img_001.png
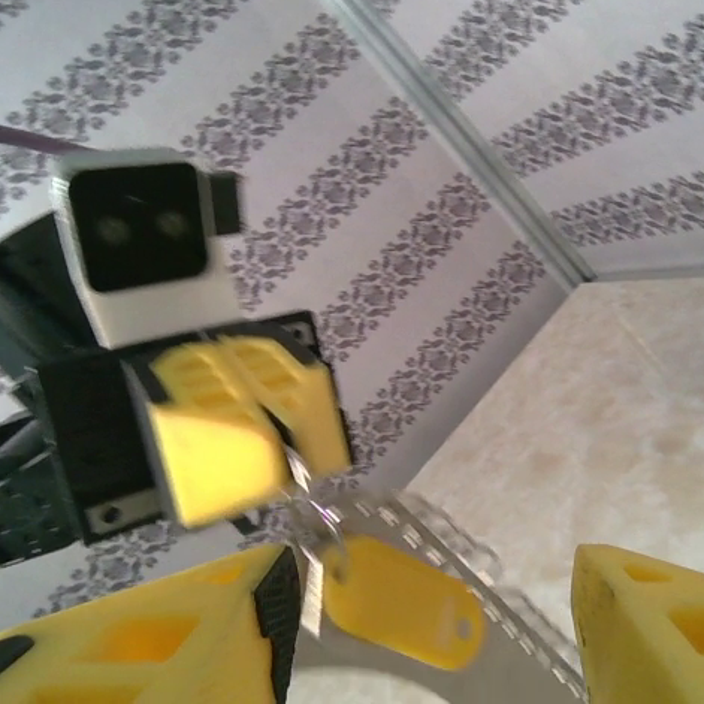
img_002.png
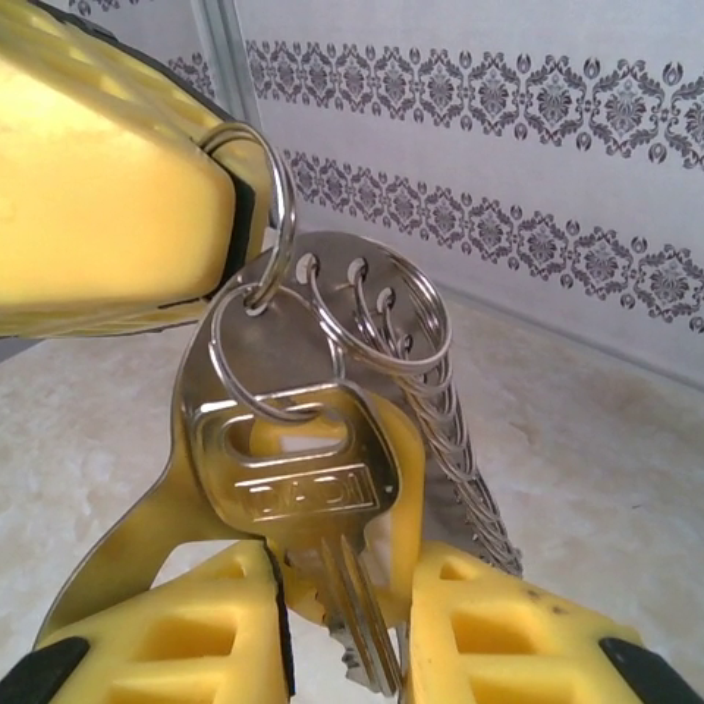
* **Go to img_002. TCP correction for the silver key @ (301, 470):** Left: 0.7 cm, up: 2.3 cm
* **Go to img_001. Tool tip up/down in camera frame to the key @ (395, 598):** Down
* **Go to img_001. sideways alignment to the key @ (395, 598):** Left: 0.9 cm
